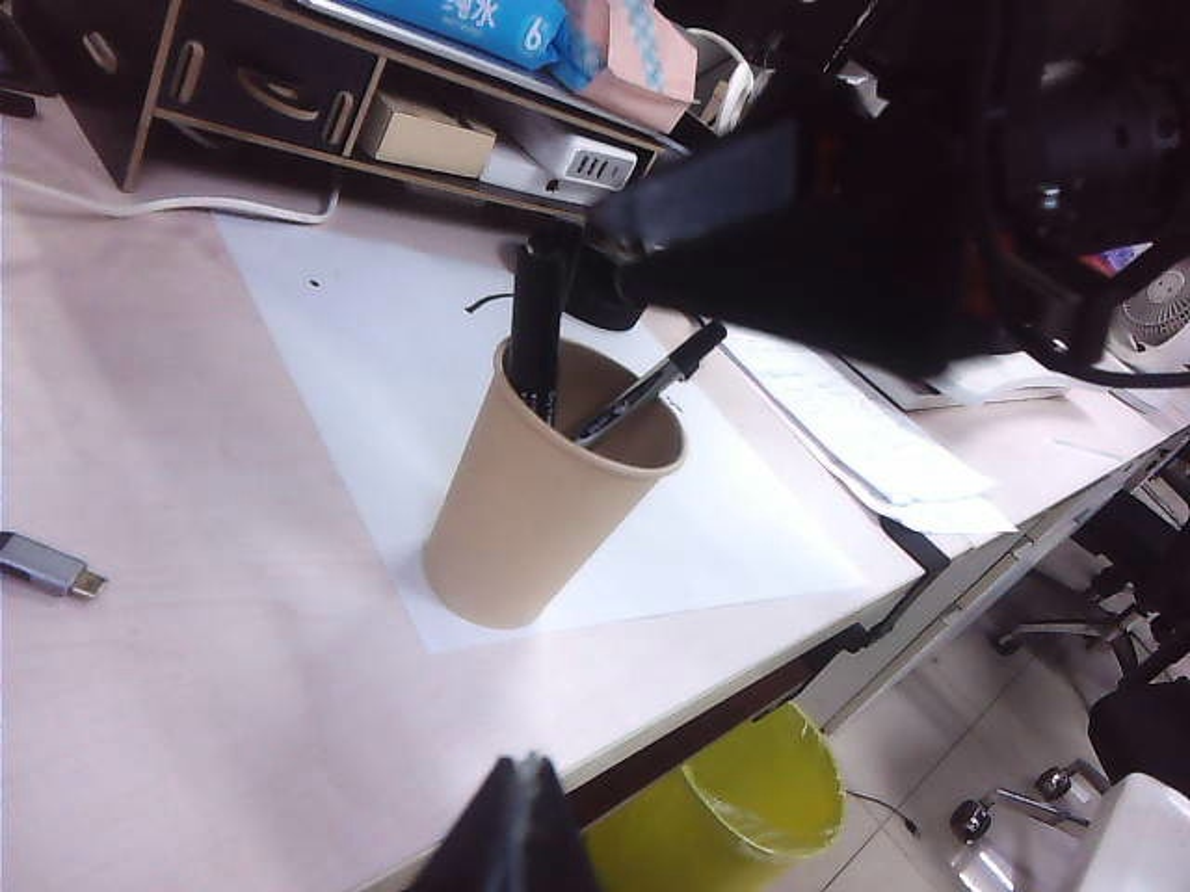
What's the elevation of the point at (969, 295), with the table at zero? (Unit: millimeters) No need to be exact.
around 194 millimeters

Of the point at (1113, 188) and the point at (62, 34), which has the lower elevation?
the point at (62, 34)

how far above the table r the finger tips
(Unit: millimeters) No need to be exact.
around 145 millimeters

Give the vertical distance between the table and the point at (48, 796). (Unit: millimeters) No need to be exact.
around 0 millimeters

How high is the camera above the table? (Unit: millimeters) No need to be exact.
around 222 millimeters

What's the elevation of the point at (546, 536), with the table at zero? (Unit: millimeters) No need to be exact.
around 51 millimeters

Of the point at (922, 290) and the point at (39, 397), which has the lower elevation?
the point at (39, 397)

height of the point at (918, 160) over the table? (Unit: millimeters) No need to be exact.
around 212 millimeters

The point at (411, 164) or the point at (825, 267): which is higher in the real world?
the point at (825, 267)

